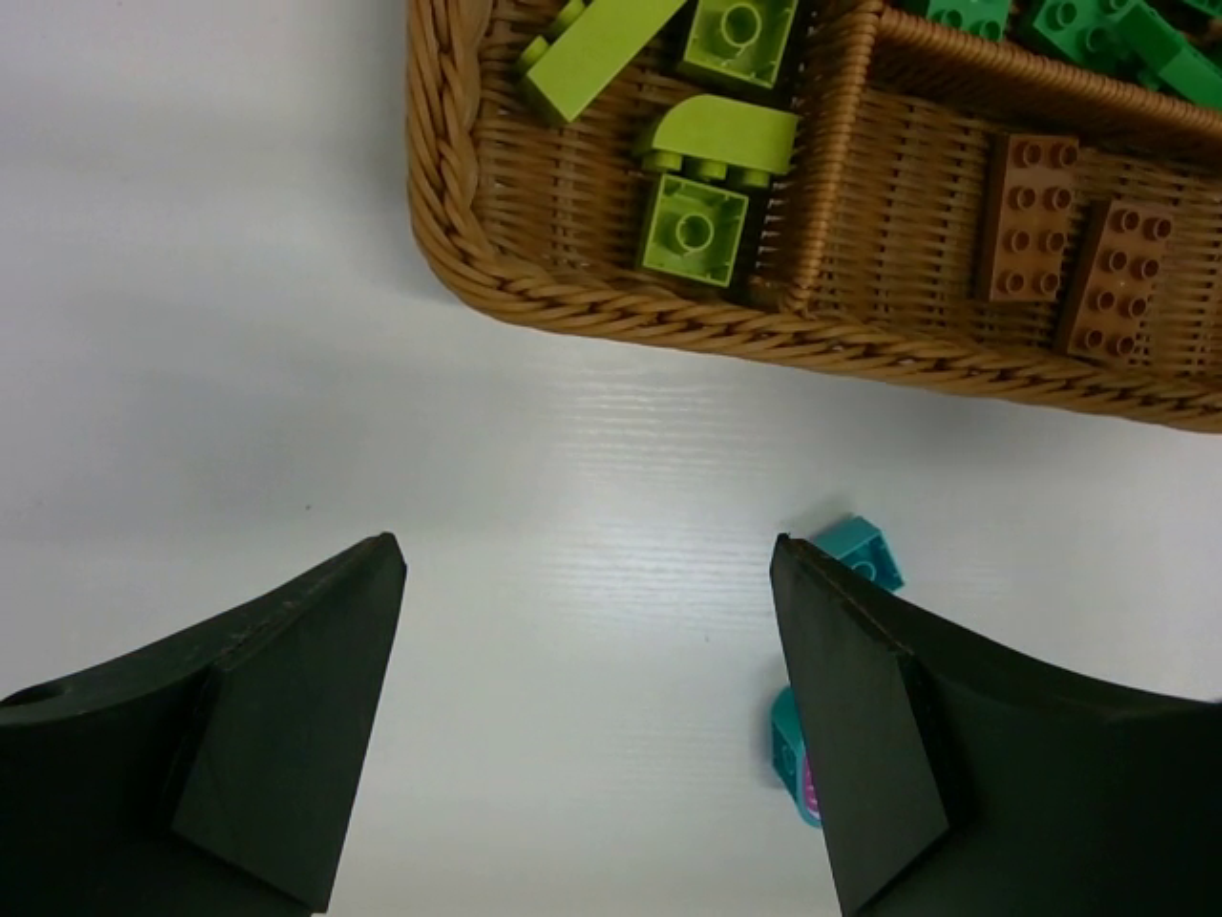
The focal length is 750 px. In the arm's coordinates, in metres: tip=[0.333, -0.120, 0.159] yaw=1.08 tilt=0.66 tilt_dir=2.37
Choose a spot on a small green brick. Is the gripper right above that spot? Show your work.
Small green brick: at (694, 224)
Spot straight below the gripper: (516, 417)
Error right in the picture: about 0.062 m
Error up in the picture: about 0.072 m
Picture right, in the arm's axes = (cos(yaw), sin(yaw)) = (cos(1.08), sin(1.08)) = (0.471, 0.882)
Picture up, in the arm's axes = (-sin(yaw), cos(yaw)) = (-0.882, 0.471)
Move = error right * picture right + error up * picture up = 0.062 * (0.471, 0.882) + 0.072 * (-0.882, 0.471) = (-0.034, 0.089) m
Goal = tip + move = (0.333, -0.120) + (-0.034, 0.089) = (0.299, -0.031) m
Length of the move = sqrt((-0.034)^2 + 0.089^2) = 0.095 m
Lined up (within 0.02 m)? 0.095 >= 0.02, so no
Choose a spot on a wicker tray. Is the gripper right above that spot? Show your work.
Wicker tray: at (527, 211)
Spot straight below the gripper: (516, 417)
Error right in the picture: about 0.006 m
Error up in the picture: about 0.077 m
Picture right, in the arm's axes = (cos(yaw), sin(yaw)) = (cos(1.08), sin(1.08)) = (0.471, 0.882)
Picture up, in the arm's axes = (-sin(yaw), cos(yaw)) = (-0.882, 0.471)
Move = error right * picture right + error up * picture up = 0.006 * (0.471, 0.882) + 0.077 * (-0.882, 0.471) = (-0.065, 0.042) m
Goal = tip + move = (0.333, -0.120) + (-0.065, 0.042) = (0.268, -0.078) m
Length of the move = sqrt((-0.065)^2 + 0.042^2) = 0.077 m
Lined up (within 0.02 m)? 0.077 >= 0.02, so no
